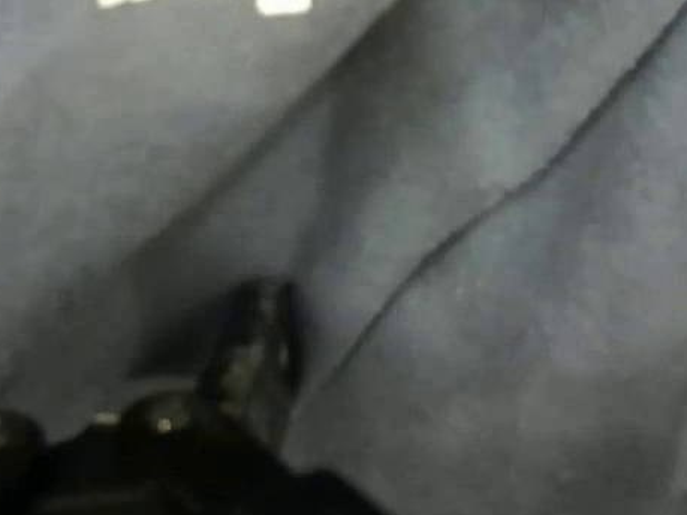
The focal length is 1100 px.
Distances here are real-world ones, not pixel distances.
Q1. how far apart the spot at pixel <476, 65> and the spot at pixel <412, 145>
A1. Around 0.014 meters.

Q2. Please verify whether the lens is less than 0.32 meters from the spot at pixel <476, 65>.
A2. Yes

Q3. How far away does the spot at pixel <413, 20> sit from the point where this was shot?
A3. The depth is 0.149 meters.

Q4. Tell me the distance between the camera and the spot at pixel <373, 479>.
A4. The depth is 0.157 meters.

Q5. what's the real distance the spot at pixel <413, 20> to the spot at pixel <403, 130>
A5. My estimate is 0.015 meters.

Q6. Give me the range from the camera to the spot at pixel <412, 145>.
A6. The depth is 0.151 meters.

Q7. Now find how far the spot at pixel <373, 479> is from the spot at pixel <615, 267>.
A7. The distance is about 0.045 meters.

